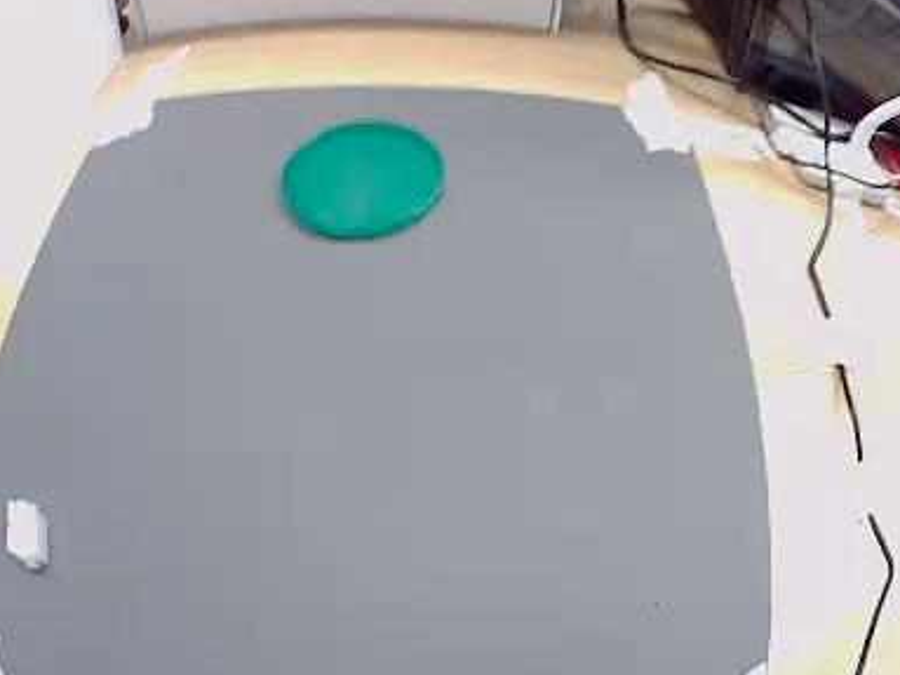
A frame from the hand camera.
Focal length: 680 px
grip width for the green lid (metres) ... 0.087
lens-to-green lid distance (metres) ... 0.341
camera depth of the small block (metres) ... 0.227
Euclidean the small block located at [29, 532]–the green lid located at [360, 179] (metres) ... 0.247
